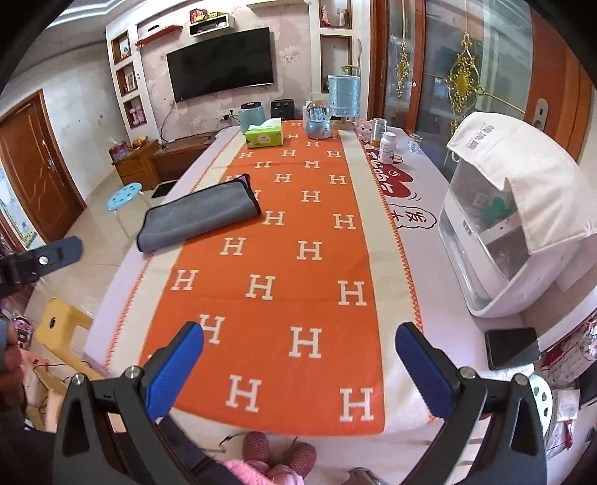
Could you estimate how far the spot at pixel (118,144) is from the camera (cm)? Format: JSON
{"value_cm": 172.3}
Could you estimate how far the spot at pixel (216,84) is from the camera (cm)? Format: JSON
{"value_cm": 170.0}
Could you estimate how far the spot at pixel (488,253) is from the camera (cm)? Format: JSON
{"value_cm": 24.4}
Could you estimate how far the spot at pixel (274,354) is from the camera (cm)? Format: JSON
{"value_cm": 29.8}
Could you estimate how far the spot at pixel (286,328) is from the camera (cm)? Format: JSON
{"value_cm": 32.3}
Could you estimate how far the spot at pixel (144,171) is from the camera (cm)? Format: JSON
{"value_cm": 196.5}
